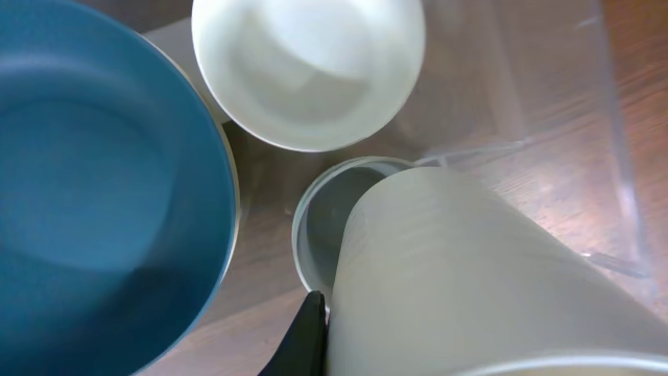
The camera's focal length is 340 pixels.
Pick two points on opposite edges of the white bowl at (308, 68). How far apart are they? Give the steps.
Physical size ~ 11.3 cm
Edge pixels: (203, 76), (418, 76)
Size in pixels = 418 - 203 = 215 px
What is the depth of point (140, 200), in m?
0.213
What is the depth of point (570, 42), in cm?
26.4
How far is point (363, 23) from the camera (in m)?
0.212
